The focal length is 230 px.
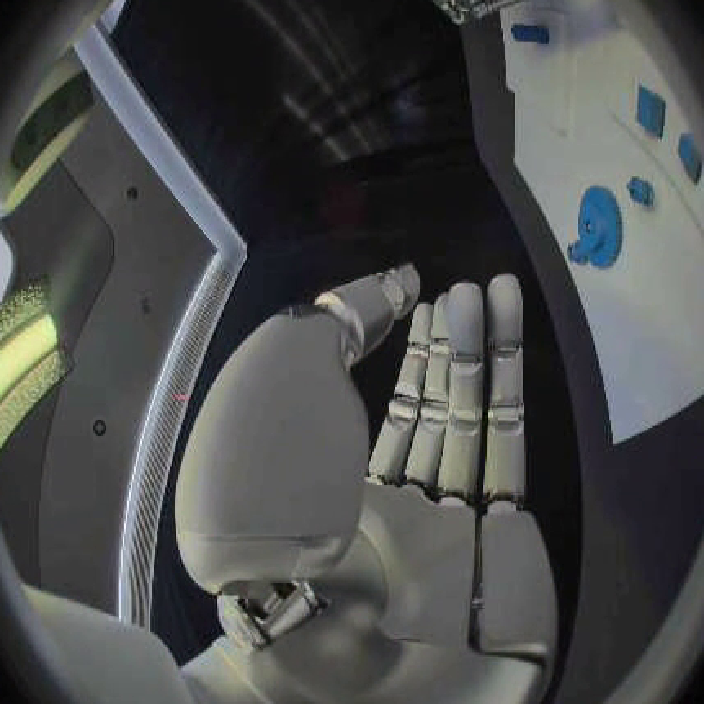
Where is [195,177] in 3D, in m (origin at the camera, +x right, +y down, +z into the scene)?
(-1.249, -1.110, 1.278)

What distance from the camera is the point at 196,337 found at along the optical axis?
1.319 metres

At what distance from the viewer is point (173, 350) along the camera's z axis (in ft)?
3.961

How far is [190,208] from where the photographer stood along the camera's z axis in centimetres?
127.2

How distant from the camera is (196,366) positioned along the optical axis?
1.314 m

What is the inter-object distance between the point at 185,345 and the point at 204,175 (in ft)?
3.564

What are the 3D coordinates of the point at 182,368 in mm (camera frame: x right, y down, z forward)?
(-1161, 87, 1242)

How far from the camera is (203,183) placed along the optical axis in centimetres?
134.5

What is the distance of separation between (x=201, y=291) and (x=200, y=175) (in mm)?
805

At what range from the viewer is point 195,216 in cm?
130.6

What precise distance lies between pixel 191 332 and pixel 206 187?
0.963 m

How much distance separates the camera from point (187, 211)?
4.122ft

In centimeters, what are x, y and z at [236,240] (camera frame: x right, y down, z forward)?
(-94.2, -72.1, 155.9)

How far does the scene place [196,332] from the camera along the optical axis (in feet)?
4.331

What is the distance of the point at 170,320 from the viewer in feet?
3.956
